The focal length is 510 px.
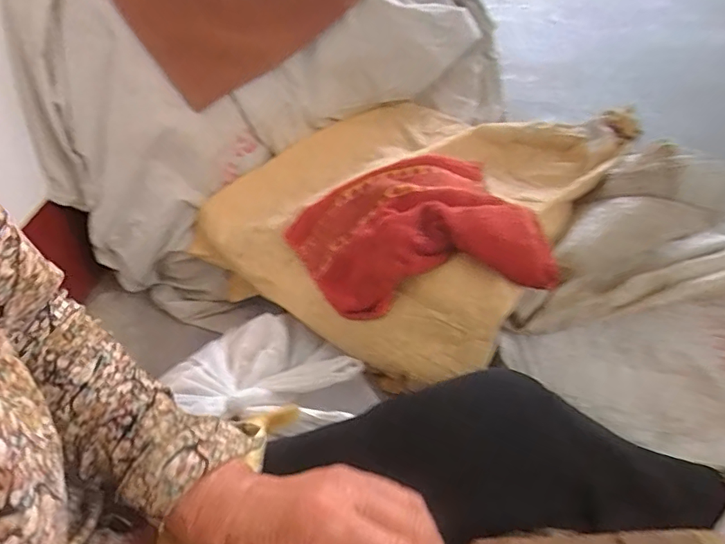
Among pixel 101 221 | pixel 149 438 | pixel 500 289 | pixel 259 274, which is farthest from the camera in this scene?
pixel 101 221

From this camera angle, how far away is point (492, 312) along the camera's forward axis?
516mm

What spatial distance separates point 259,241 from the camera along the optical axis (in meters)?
0.730

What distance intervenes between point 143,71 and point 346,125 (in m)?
0.351

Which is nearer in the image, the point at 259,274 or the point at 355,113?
the point at 259,274

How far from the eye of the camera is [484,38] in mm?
1136

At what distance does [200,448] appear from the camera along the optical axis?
0.951 feet

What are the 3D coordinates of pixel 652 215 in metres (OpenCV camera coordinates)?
(0.300, -0.059, 0.523)

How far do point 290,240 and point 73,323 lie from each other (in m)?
0.395

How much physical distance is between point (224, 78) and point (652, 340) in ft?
2.362

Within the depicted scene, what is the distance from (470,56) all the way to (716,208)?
2.353 ft

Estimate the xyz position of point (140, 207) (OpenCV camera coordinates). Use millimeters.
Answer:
(-361, -105, 824)

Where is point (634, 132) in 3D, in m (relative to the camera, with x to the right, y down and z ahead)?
(0.340, -0.175, 0.635)

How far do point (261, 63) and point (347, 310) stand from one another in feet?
1.601

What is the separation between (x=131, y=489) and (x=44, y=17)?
770mm

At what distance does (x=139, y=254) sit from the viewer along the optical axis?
87.0cm

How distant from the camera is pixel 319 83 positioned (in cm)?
90.2

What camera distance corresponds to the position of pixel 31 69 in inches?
30.23

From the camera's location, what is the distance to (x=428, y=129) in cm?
91.1

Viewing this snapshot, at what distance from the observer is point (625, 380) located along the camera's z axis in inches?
21.65

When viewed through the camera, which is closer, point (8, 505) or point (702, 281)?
point (8, 505)

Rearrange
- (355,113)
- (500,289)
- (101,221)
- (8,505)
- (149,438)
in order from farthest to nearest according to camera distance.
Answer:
(355,113), (101,221), (500,289), (149,438), (8,505)
